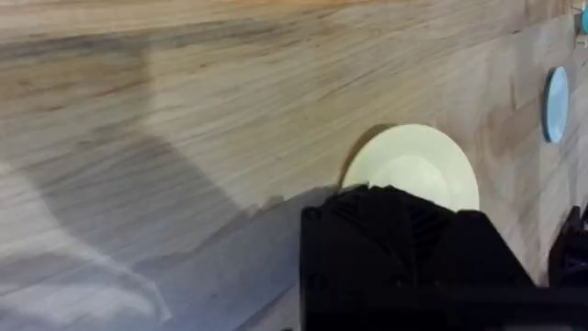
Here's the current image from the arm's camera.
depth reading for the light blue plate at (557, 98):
506mm
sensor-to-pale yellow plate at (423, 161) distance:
199mm
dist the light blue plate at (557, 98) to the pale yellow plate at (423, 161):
459mm
